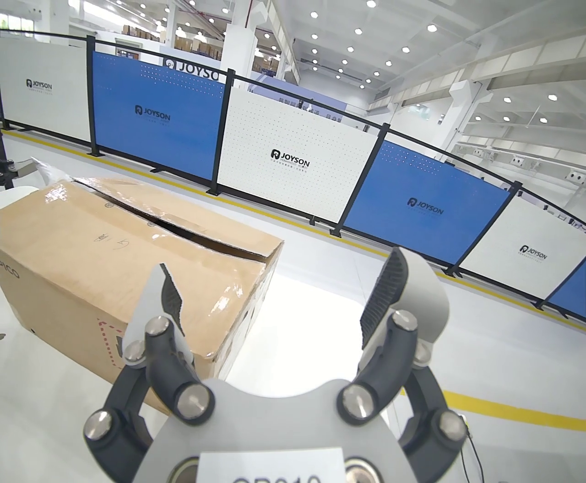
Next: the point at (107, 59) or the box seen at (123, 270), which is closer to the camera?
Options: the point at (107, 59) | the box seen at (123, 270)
the box seen at (123, 270)
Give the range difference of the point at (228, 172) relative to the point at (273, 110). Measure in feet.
1 foot
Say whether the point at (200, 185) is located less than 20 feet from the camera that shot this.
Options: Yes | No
Yes
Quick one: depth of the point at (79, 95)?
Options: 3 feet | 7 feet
7 feet
